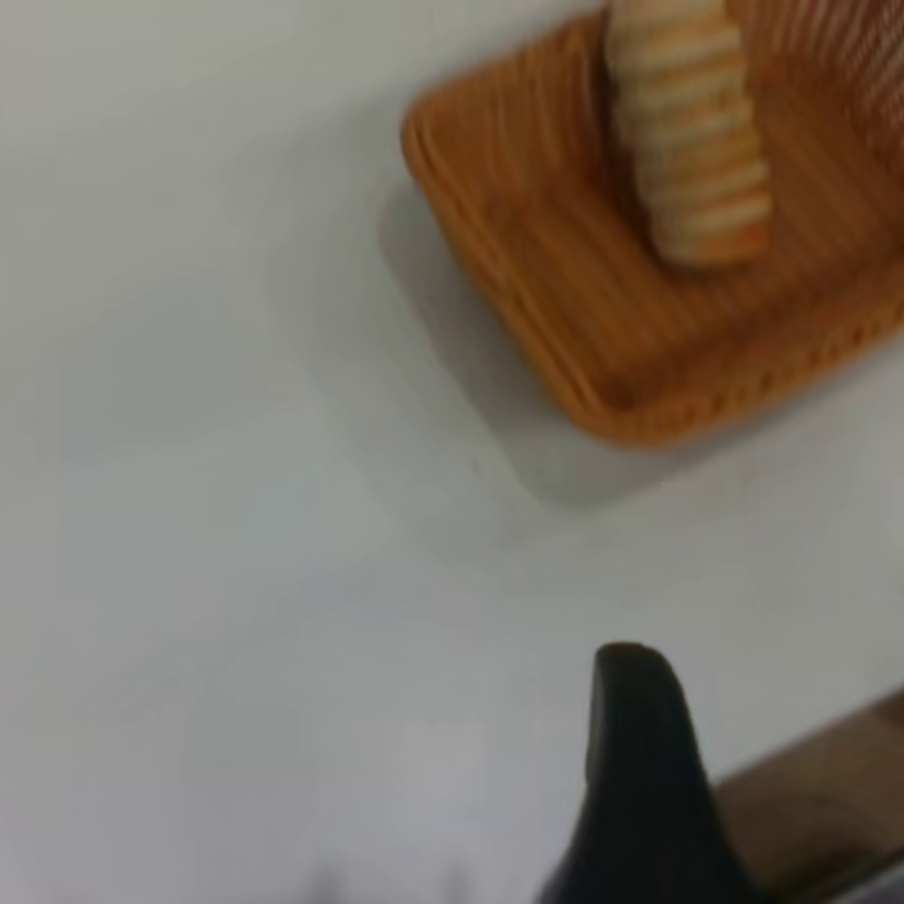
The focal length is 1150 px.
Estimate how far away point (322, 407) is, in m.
0.563
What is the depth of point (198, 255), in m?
0.584
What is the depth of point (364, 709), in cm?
51.7
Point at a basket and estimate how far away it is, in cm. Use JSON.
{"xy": [886, 98], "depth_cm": 60.1}
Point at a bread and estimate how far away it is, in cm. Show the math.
Pixel: (673, 51)
Endpoints: (625, 142), (754, 114)
Span in pixels = √((754 − 625)² + (142 − 114)²) = 132 px
Physical span ≈ 6.0 cm
Depth = focal length × physical span ÷ span in pixels = 1150 × 6.0 ÷ 132 = 52.3 cm
